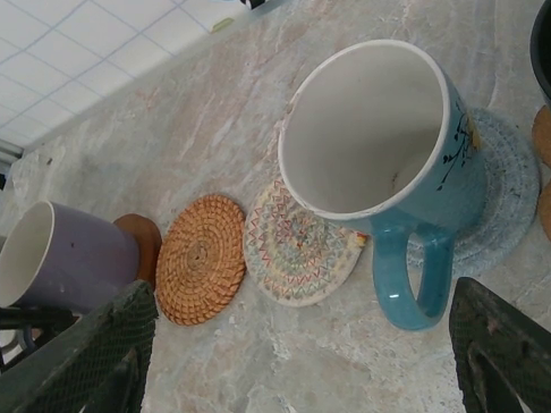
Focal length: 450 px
Horizontally speaking, is the blue mug between the purple cup and the right edge of the image? -> yes
Taking x to grow rightward, would the offset dx = x_object - x_centre for the purple cup be negative or positive? -> negative
Within the frame, could more equal-width items be lined up side by side to the left of the blue mug than to its right? -> yes
If your eyes travel up the frame, which of the purple cup or the blue mug is the final one they meet? -> the blue mug
